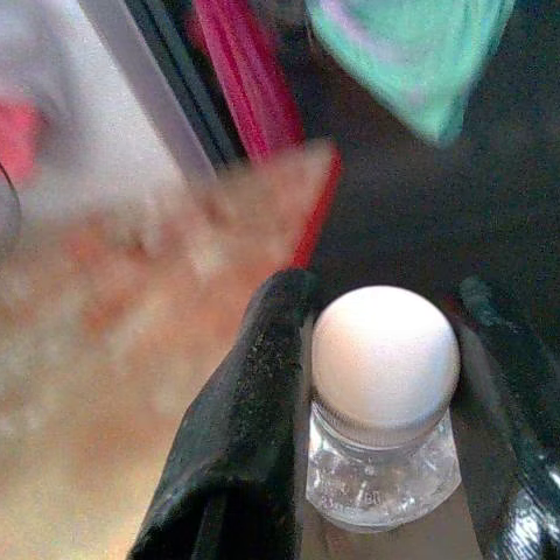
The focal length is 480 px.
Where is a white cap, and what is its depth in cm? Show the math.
Pixel: (385, 355)
Edge pixels: (385, 286), (385, 447)
Size in pixels = 447 - 286 = 161 px
Physical size: about 2.9 cm
Depth = focal length * physical size / size in pixels = 480 * 2.9 / 161 = 8.6 cm
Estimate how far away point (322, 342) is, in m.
0.085
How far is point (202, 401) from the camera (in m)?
0.065
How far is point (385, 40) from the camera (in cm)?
53.4
